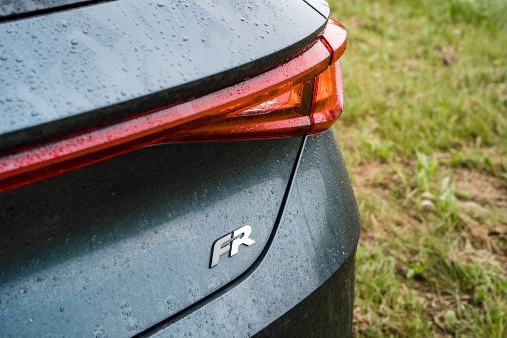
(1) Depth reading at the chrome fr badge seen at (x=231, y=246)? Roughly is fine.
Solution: I'd say 85 centimetres.
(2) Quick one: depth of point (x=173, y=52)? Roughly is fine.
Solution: The depth is 76 centimetres.
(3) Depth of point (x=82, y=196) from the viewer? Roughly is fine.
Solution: It's about 77 centimetres away.
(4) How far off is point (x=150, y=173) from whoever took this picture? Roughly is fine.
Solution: Roughly 80 centimetres from the viewpoint.
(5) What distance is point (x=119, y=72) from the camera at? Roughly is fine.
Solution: Around 73 centimetres.
